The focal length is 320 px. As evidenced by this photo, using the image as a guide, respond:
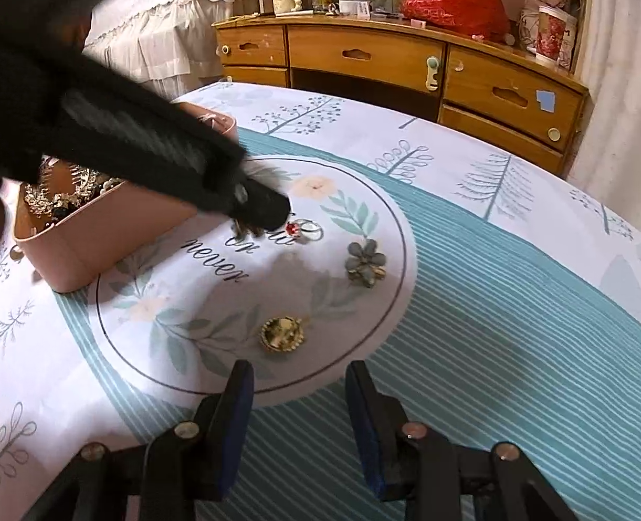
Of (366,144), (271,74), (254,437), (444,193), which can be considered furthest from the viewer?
(271,74)

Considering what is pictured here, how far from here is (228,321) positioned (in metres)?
0.149

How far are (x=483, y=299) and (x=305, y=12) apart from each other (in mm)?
1095

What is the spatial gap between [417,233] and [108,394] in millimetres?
193

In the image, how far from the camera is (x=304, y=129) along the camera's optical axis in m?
0.294

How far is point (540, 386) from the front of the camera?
0.121 metres

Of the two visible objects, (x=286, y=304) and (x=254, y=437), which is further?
(x=286, y=304)

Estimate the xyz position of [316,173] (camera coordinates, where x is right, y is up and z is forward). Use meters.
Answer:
(-0.002, 0.066, 0.238)

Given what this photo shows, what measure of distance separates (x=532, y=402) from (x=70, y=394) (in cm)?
22.8

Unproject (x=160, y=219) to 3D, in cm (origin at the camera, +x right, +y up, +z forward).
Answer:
(-10.3, 2.8, 18.9)

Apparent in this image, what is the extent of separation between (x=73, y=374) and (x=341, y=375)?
140 mm

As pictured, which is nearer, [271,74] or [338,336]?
[338,336]

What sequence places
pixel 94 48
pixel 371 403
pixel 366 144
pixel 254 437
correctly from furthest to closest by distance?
pixel 94 48, pixel 366 144, pixel 254 437, pixel 371 403

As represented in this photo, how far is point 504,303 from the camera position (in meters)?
0.154

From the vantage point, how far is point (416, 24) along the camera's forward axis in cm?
72.3

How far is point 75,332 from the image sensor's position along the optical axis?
0.142 meters

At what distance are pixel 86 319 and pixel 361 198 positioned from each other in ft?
0.630

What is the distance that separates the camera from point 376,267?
172 mm

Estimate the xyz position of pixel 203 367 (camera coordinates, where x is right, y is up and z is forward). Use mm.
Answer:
(-52, -48, 132)

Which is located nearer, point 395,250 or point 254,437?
point 254,437

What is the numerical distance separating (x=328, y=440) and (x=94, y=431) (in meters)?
0.108

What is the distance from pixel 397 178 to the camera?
9.20 inches

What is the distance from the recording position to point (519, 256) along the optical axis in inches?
7.02
